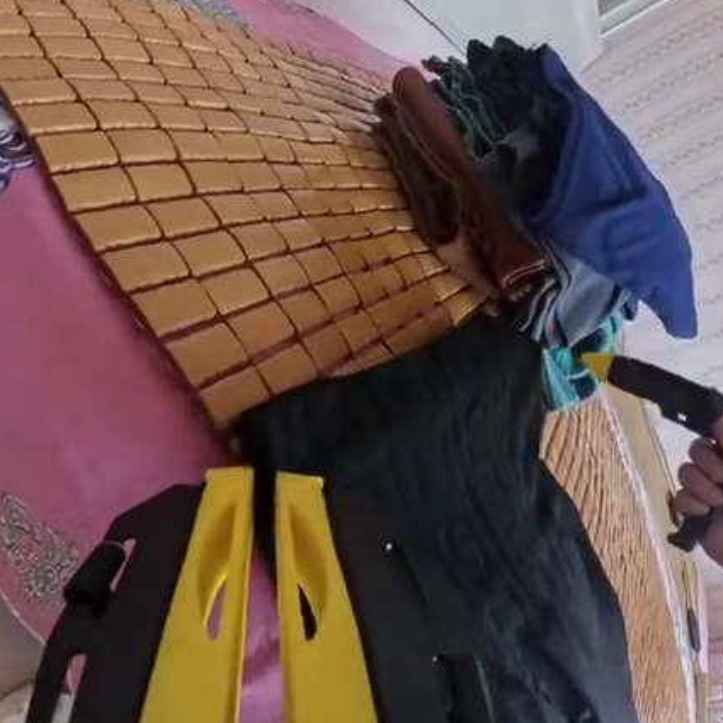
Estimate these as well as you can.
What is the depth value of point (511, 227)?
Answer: 58.8 centimeters or so.
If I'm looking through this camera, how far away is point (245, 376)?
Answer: 29.0 centimeters or so.
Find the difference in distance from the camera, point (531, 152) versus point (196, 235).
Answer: Estimated 20.4 centimeters.
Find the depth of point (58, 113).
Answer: Maybe 27.3 centimeters.
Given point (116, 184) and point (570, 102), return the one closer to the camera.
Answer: Point (116, 184) sits closer.
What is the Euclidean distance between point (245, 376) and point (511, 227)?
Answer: ~43.3 centimeters
